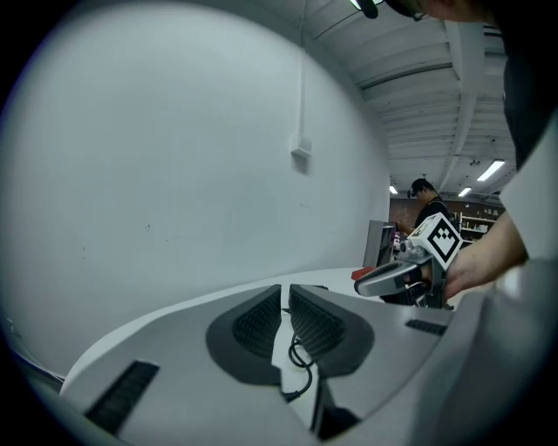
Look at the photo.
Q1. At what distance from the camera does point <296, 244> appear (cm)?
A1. 59.8 centimeters

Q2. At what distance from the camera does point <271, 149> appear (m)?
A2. 0.468 meters

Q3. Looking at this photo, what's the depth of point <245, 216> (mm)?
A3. 443 millimeters

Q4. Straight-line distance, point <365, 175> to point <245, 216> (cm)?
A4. 111.2 centimeters

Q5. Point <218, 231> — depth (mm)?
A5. 395 millimeters

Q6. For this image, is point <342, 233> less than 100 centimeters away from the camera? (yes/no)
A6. yes

